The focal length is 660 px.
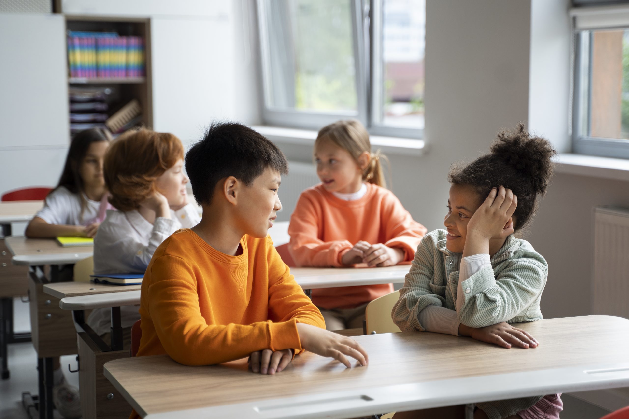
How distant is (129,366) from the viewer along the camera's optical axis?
1317mm

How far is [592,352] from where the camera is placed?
1391 millimetres

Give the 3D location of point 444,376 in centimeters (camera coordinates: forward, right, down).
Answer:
(125, 24, 31)

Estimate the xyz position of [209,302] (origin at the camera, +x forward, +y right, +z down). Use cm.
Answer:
(146, -23, 21)

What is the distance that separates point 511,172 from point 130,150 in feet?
4.56

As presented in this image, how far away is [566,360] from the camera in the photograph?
52.7 inches

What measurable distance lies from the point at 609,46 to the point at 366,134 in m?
1.23

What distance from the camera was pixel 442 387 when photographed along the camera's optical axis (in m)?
1.18

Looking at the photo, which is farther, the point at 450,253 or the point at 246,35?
the point at 246,35

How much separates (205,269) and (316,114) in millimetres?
4086

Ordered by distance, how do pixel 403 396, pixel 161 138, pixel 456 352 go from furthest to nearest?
1. pixel 161 138
2. pixel 456 352
3. pixel 403 396

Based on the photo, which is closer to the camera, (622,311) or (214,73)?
(622,311)

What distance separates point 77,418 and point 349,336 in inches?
55.0

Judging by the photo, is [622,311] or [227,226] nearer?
[227,226]

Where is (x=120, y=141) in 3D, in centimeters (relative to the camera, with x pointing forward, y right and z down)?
(240, -70, -25)

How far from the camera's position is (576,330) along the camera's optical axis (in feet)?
5.12

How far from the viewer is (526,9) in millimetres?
3047

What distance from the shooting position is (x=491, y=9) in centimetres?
323

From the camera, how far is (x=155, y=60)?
17.0 feet

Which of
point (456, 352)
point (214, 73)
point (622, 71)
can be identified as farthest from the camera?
point (214, 73)

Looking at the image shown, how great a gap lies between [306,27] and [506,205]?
4.33 meters

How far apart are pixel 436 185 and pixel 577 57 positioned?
3.40 ft

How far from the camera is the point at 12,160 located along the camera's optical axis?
479cm
